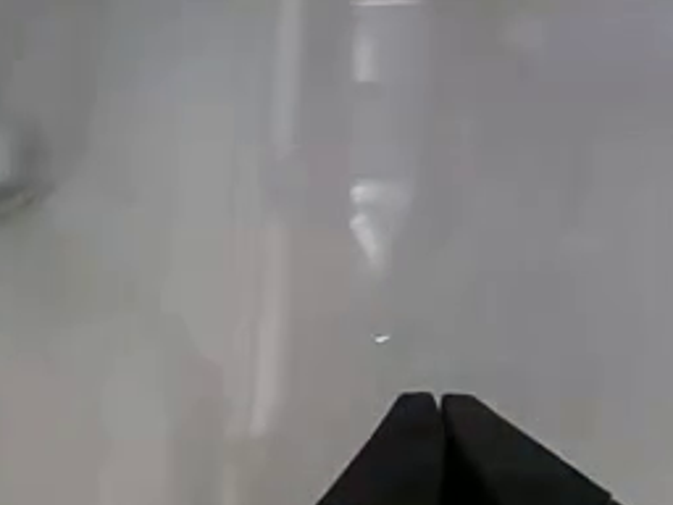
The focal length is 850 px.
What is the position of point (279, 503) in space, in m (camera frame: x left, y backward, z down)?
(0.017, -0.257, 0.077)

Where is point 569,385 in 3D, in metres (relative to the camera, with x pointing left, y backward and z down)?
(-0.074, -0.267, 0.042)

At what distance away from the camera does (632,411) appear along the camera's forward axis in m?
0.261

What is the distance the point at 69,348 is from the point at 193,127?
9.5cm

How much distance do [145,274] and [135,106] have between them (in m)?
0.074

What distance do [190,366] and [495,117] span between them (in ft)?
0.469

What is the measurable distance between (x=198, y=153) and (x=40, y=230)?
0.063m

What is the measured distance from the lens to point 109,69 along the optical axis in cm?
34.1

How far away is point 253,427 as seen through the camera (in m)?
0.269

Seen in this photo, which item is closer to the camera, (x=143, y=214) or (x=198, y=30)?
(x=143, y=214)

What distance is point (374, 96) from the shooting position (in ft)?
1.067

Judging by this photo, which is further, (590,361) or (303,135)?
(303,135)

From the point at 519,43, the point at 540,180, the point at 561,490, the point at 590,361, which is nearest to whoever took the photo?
the point at 561,490

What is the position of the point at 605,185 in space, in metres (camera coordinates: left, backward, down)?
(-0.095, -0.299, -0.023)

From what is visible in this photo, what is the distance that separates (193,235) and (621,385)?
0.503 ft

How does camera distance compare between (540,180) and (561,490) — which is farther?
(540,180)

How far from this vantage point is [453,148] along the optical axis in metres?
0.312

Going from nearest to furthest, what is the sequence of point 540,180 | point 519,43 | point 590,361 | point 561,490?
point 561,490
point 590,361
point 540,180
point 519,43

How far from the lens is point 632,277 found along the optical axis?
0.926 ft

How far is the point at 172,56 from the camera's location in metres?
0.342

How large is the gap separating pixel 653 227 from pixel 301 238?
0.399 feet

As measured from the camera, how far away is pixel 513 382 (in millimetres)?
269

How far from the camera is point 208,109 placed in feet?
1.078
